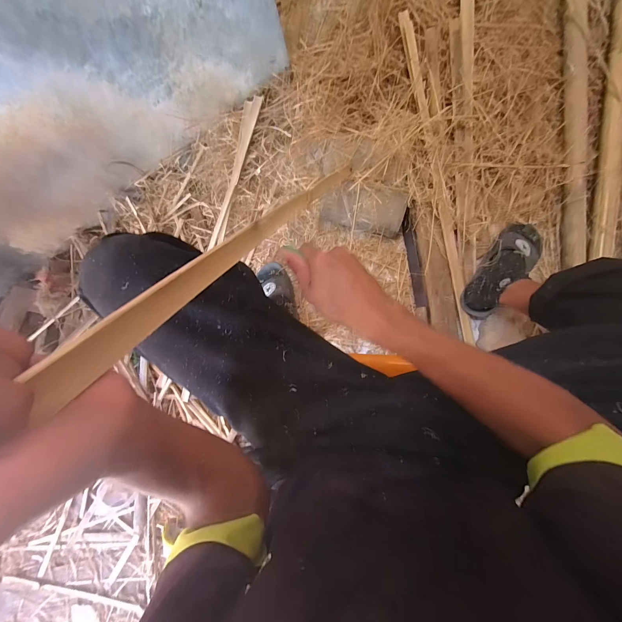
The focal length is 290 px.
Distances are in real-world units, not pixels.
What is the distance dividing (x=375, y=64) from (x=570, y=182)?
533 millimetres

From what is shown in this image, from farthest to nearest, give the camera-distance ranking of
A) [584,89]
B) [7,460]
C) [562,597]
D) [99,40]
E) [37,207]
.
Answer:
[37,207] → [584,89] → [99,40] → [562,597] → [7,460]

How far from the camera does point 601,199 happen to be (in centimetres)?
67.5

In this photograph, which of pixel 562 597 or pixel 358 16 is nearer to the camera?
pixel 562 597

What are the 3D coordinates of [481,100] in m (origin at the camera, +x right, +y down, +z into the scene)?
(0.415, -0.512, 0.722)

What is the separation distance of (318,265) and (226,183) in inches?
25.37

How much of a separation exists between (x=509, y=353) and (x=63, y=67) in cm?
89.7

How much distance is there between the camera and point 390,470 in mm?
325

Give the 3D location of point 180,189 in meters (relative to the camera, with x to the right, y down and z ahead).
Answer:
(-0.376, -0.349, 0.841)

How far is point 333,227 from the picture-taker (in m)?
0.781

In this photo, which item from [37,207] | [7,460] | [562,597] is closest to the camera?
[7,460]

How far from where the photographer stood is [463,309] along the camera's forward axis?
2.308ft

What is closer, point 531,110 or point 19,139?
point 19,139

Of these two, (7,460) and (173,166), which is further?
(173,166)

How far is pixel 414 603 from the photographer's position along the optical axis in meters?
0.184

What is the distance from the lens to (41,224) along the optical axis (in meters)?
0.786

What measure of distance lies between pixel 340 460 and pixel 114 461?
0.258 meters

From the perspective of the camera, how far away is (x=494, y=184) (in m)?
0.732

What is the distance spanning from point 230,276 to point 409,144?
0.576m

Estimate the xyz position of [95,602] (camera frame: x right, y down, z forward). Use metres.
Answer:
(-0.601, 0.813, 0.804)

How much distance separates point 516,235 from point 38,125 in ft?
3.452

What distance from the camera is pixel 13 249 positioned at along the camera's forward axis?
0.806m

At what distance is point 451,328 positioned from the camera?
0.697 meters
